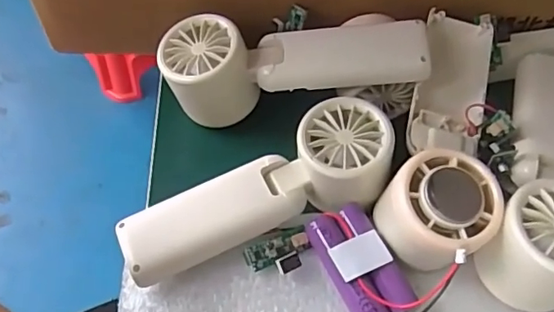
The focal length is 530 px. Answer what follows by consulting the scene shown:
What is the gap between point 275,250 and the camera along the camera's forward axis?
0.980 feet

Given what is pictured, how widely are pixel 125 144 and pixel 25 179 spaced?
8.94 inches

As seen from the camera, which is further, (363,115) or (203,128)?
(203,128)

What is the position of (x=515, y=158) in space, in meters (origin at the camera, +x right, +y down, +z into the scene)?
(0.136, 0.002, 0.302)

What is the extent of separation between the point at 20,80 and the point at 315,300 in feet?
3.90

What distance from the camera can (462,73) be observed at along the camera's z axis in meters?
0.34

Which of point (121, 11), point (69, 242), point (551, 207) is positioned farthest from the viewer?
point (69, 242)

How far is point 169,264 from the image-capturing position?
0.29 metres

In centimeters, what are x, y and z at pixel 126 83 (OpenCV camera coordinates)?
(-35.5, -17.0, 124.8)

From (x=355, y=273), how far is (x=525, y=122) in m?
0.14

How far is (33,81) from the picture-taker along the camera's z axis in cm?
126.7

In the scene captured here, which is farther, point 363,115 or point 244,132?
point 244,132

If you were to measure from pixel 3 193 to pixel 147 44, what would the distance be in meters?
0.91

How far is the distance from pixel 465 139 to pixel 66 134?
3.666 ft

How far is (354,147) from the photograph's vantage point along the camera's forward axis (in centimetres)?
30.1

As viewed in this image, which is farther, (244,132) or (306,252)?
(244,132)

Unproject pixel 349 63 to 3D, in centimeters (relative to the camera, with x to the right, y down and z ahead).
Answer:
(4.4, -5.6, 32.2)

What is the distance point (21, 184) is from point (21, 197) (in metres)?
0.03

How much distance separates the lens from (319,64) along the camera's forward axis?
32.4cm

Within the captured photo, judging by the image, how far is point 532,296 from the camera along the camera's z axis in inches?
10.85

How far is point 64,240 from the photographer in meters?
1.14

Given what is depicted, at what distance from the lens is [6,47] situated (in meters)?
1.35

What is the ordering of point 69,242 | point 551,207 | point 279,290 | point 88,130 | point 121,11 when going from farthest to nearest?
point 88,130 > point 69,242 > point 121,11 > point 279,290 > point 551,207
